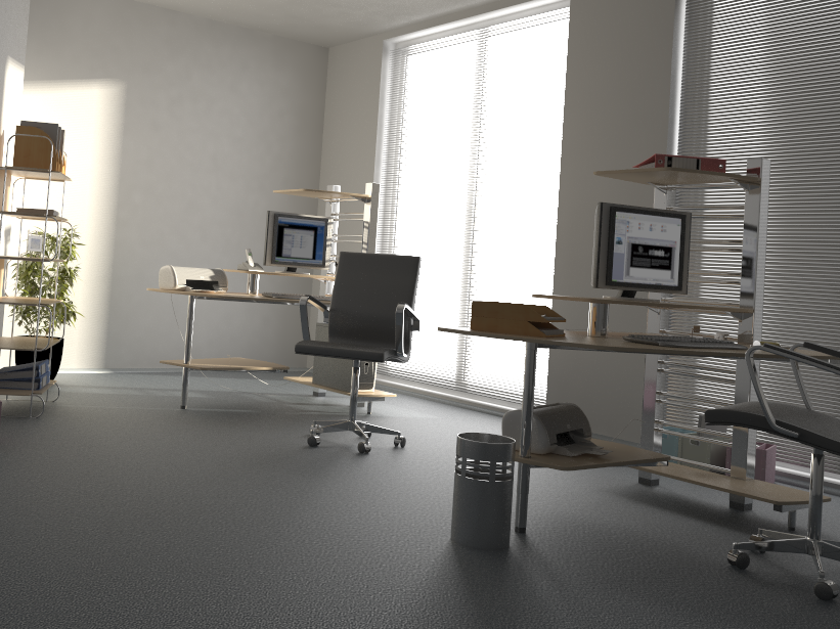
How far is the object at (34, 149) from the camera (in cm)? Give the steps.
Endpoints: (36, 122), (36, 169)
True size ≈ 27.7 cm
Size in the image = 169 − 122 = 47 px
Focal length ≈ 910 px
Depth = focal length × true size / size in the image = 910 × 27.7 / 47 = 536.3 cm
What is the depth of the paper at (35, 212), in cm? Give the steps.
Endpoints: (16, 211), (59, 214)
True size ≈ 26.1 cm
Size in the image = √((59 − 16)² + (214 − 211)²) = 43 px
Depth = focal length × true size / size in the image = 910 × 26.1 / 43 = 552.3 cm
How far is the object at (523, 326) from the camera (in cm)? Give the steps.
Endpoints: (470, 326), (563, 330)
True size ≈ 37.0 cm
Size in the image = √((563 − 470)² + (330 − 326)²) = 93 px
Depth = focal length × true size / size in the image = 910 × 37.0 / 93 = 362.0 cm
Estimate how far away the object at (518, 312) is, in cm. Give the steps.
Endpoints: (471, 313), (563, 317)
True size ≈ 36.9 cm
Size in the image = √((563 − 471)² + (317 − 313)²) = 92 px
Depth = focal length × true size / size in the image = 910 × 36.9 / 92 = 365.0 cm
